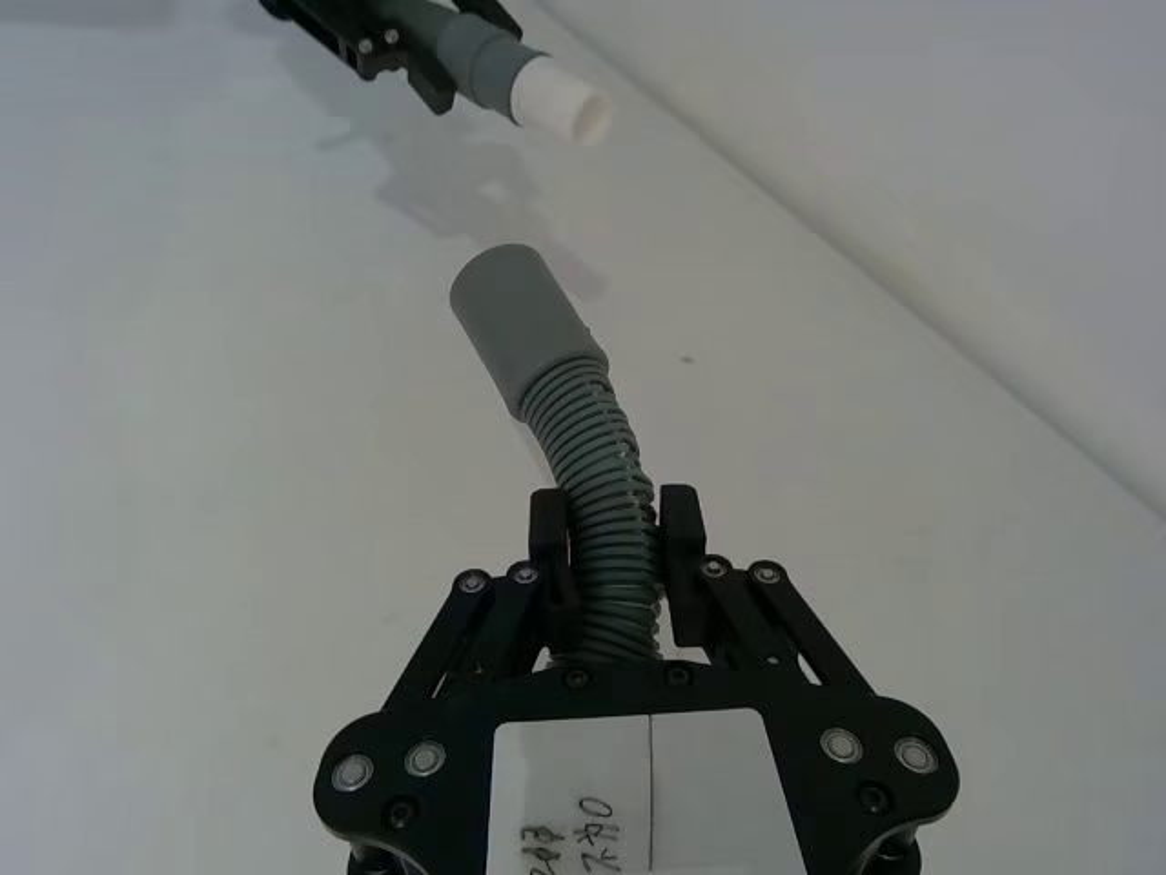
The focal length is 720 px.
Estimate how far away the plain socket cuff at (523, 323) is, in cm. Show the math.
Real span ≈ 2.6 cm
Edges: (479, 353), (566, 295)
Span in pixels = √((566 - 479)² + (353 - 295)²) = 105 px
Distance from the camera = focal length × real span / span in pixels = 720 × 2.6 / 105 = 17.8 cm
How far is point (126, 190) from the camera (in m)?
0.365
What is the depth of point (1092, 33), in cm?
28.2
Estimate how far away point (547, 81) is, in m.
0.231
